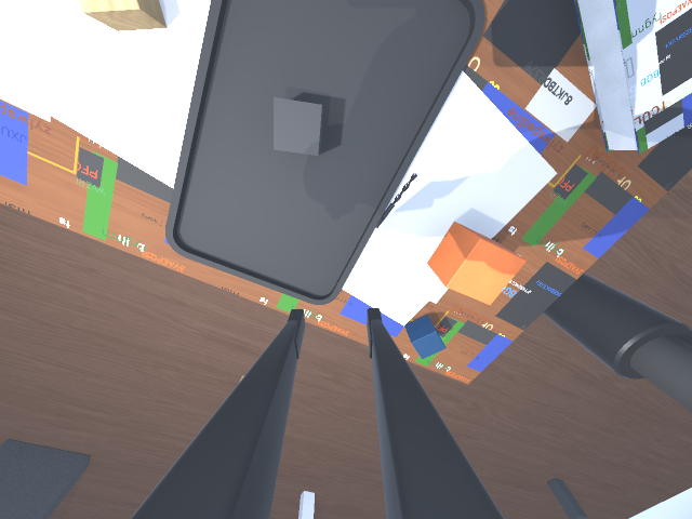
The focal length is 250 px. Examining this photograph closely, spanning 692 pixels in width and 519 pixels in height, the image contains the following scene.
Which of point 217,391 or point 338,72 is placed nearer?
point 338,72

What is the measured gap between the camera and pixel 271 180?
0.21 meters

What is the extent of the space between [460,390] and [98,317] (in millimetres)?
2174

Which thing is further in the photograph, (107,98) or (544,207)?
(544,207)

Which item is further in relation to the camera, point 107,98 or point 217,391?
point 217,391

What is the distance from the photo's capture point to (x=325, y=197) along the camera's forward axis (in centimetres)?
21.7

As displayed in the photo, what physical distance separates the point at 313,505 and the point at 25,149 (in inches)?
111.69

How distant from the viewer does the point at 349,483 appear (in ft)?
6.91

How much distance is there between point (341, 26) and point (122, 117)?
0.575 feet

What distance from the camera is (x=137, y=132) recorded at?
0.19 metres

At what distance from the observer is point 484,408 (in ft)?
5.75

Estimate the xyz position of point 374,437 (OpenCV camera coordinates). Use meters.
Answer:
(0.214, 1.327, 1.841)

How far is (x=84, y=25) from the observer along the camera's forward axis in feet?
0.54

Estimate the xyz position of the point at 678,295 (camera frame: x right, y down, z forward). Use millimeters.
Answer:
(1890, 206, 1403)

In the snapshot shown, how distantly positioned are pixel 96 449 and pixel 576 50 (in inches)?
114.74

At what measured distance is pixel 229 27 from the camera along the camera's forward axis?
167 mm

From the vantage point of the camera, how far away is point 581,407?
1.80 metres

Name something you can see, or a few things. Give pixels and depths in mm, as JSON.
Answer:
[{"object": "cube", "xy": [297, 127], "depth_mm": 166}, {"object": "block", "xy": [474, 264], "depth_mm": 200}, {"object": "tray", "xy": [366, 131], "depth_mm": 196}]
